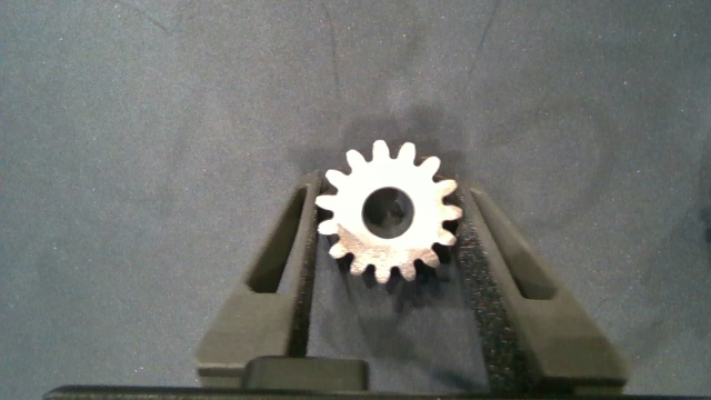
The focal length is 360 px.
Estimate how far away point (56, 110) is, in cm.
13.3
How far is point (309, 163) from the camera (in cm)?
13.1
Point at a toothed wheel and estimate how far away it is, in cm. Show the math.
Position in the image: (391, 211)
Edge pixels: (381, 140), (395, 267)
Apparent span = sqrt((395 - 381)**2 + (267 - 140)**2) = 128 px
True span ~ 4.0 cm
Distance = focal length * true span / apparent span = 360 * 4.0 / 128 = 11.2 cm
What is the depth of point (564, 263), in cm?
13.2
